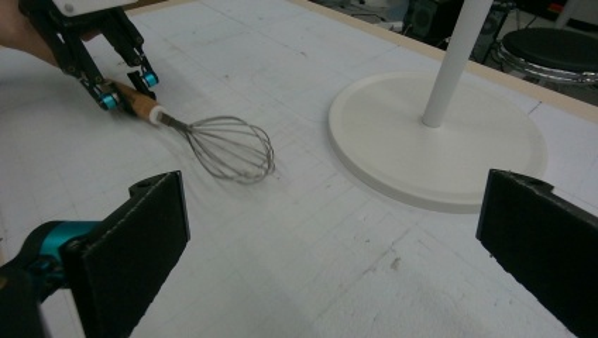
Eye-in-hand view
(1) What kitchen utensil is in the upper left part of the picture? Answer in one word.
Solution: Whisk
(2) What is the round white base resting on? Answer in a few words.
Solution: A white tabletop
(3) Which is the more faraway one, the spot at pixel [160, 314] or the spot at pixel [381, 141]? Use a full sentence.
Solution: From the camera's viewpoint, the farther of the spot at pixel [160, 314] and the spot at pixel [381, 141] is the spot at pixel [381, 141].
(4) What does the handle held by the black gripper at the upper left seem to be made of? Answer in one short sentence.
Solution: It seems to be made mostly of wood.
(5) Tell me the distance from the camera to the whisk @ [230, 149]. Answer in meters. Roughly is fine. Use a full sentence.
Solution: Seen from the camera, the whisk @ [230, 149] lies at a depth of 0.30 m.
